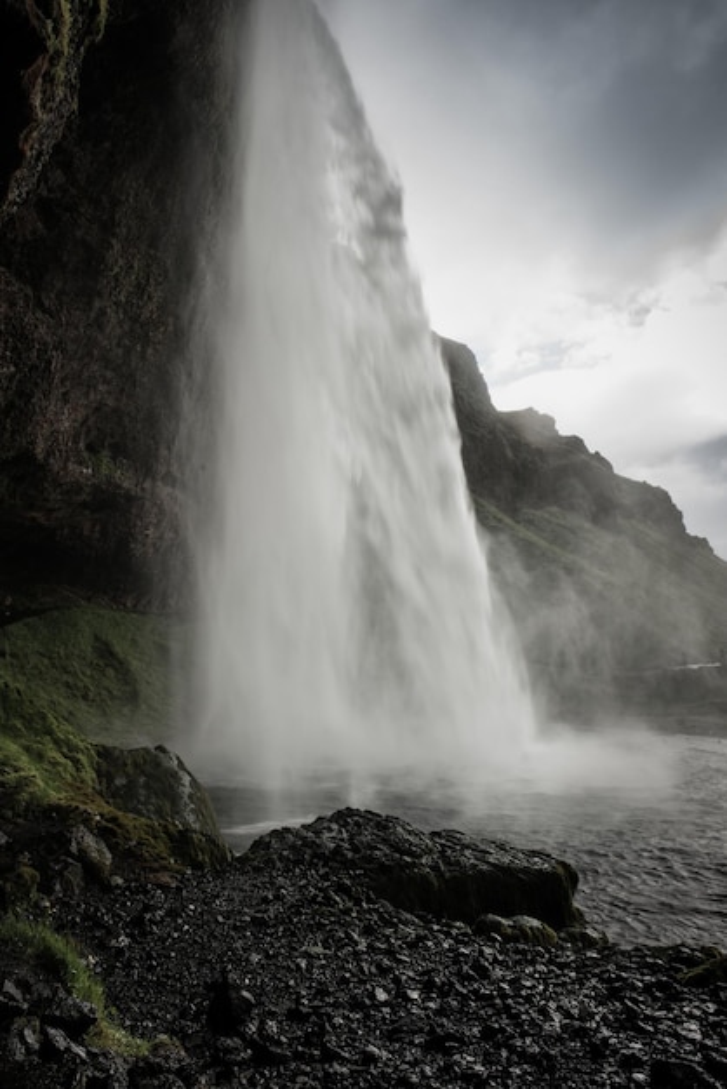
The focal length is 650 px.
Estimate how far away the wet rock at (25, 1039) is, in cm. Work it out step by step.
Endpoints: (22, 1016), (22, 1062)
Actual size: about 35.1 cm
Apparent size = 1062 - 1016 = 46 px
Depth = focal length * actual size / apparent size = 650 * 35.1 / 46 = 496.0 cm
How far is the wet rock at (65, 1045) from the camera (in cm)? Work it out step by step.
Endpoints: (40, 1044), (86, 1050)
Actual size: about 35.7 cm
Apparent size = sqrt((86 - 40)^2 + (1050 - 1044)^2) = 46 px
Depth = focal length * actual size / apparent size = 650 * 35.7 / 46 = 504.5 cm
